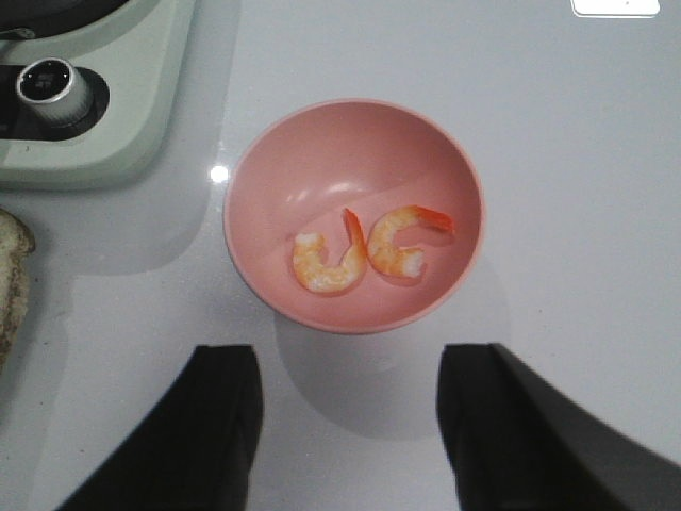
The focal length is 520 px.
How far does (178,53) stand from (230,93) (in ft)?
0.159

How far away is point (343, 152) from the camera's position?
32.2 centimetres

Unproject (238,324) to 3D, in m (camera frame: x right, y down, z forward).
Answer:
(-0.059, 0.048, 0.312)

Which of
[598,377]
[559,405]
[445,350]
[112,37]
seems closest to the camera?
[559,405]

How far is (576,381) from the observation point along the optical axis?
293 mm

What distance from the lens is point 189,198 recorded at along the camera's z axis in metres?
0.347

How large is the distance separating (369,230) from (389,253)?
22 mm

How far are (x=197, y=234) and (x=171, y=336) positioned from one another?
2.62 inches

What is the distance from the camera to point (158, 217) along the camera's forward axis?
0.341m

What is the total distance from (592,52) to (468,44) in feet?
0.291

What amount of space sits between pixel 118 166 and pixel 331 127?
124mm

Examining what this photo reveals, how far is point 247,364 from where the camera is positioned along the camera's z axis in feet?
0.338

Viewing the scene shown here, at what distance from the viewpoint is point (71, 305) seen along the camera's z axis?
319 millimetres

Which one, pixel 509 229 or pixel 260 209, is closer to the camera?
pixel 260 209

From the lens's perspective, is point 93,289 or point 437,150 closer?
point 437,150

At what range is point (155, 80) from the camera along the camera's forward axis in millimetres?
310

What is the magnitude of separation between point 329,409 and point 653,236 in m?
0.224

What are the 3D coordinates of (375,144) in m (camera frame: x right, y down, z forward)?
(0.023, -0.060, 0.317)

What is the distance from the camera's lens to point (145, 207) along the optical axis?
13.57 inches

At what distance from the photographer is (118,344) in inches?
12.17

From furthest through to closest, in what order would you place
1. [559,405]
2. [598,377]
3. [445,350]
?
[598,377]
[445,350]
[559,405]

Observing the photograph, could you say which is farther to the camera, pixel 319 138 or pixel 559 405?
pixel 319 138

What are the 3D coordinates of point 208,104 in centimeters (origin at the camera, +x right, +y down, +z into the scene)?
(-9.2, -9.9, 37.6)
